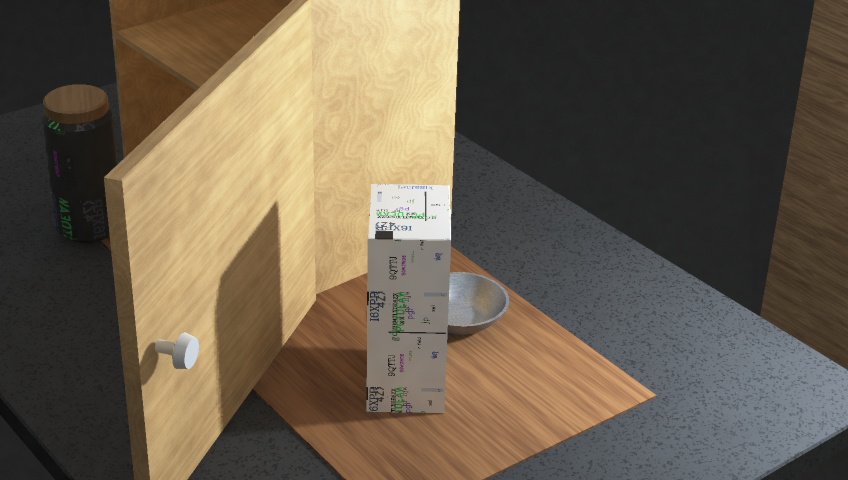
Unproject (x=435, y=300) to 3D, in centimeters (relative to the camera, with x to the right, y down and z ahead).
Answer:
(1.0, 5.0, 125.6)

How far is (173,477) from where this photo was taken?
120.8 centimetres

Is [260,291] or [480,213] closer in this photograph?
[260,291]

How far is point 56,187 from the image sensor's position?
1.511 m

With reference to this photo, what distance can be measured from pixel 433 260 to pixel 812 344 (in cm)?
169.1

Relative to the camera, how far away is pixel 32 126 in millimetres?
1758

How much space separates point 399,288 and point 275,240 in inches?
5.52

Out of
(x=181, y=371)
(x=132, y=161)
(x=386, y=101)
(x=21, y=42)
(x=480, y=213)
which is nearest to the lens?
(x=132, y=161)

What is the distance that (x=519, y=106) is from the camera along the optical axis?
374.9 cm

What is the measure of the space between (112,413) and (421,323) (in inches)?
11.18

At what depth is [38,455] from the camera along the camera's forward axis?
4.239 feet

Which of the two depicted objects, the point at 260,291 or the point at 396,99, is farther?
the point at 396,99

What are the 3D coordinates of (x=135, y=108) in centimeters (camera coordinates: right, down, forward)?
(-31.7, -14.5, 166.0)

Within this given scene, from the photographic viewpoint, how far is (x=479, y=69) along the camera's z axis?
3924 mm

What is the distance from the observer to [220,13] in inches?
64.88

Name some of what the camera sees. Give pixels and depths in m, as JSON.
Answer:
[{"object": "box", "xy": [407, 297], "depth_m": 1.254}, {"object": "bowl", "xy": [474, 303], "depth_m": 1.456}]

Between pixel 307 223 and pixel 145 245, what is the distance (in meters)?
0.333

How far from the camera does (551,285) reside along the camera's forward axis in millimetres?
1500
